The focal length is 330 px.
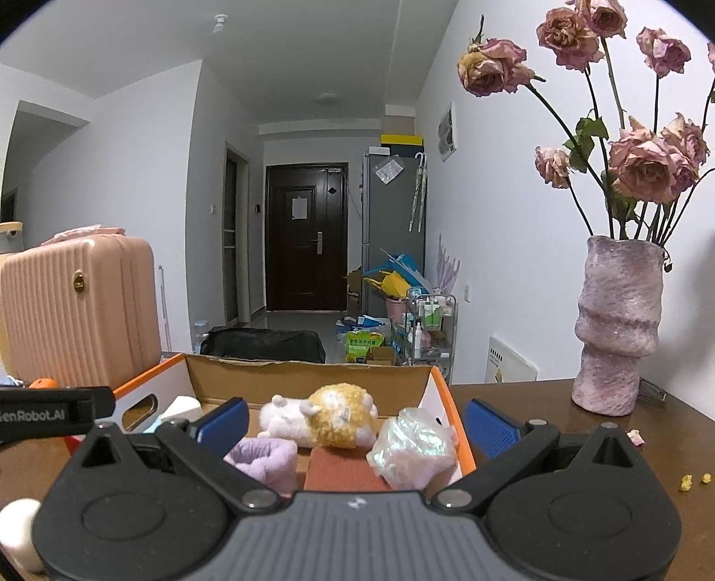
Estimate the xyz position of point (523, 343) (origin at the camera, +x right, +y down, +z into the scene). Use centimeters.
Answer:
(58.1, 7.4, 107.5)

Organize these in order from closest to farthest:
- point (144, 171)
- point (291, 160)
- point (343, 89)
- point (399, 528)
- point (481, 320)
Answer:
point (399, 528) < point (481, 320) < point (144, 171) < point (343, 89) < point (291, 160)

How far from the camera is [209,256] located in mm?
2886

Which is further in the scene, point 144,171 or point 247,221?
point 247,221

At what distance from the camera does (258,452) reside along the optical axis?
0.24m

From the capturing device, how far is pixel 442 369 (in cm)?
198.0

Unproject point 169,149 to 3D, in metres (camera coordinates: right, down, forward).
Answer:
(-1.577, -1.443, 2.167)

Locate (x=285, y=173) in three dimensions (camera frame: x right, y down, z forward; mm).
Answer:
(-1036, -2109, 4301)

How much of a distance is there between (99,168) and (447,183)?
9.995 ft

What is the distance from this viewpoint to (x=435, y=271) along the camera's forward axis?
2442 millimetres

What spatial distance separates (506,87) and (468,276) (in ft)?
4.99

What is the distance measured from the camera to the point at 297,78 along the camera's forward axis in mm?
2667

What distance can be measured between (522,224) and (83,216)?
3478 mm

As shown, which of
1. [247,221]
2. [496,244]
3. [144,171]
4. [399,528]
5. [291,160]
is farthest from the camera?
[291,160]

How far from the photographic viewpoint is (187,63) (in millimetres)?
1972

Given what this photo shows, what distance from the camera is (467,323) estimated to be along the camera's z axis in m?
1.71

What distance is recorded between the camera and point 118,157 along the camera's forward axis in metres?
2.14

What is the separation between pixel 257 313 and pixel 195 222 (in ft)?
6.79

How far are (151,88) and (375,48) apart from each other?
2036 mm

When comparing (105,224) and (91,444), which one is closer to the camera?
(91,444)

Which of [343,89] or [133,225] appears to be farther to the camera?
[343,89]

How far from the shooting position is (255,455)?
240 mm

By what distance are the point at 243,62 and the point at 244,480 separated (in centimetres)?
337.6
